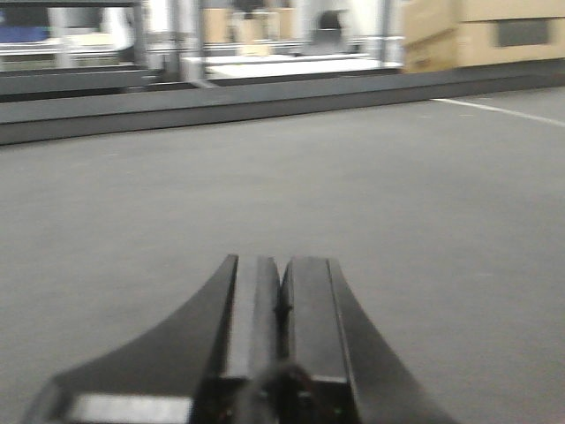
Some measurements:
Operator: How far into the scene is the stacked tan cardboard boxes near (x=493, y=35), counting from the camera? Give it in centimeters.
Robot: Around 128.8 cm
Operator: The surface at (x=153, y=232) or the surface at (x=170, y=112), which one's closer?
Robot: The surface at (x=153, y=232)
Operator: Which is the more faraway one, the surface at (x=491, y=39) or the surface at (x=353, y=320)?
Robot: The surface at (x=491, y=39)
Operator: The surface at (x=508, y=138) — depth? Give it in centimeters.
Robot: Around 83.9 cm
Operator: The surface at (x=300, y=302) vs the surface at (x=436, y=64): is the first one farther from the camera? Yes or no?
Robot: No
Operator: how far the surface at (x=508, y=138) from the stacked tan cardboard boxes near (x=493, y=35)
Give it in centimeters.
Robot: Around 60.7 cm
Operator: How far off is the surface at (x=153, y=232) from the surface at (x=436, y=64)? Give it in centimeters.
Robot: Around 114.9 cm
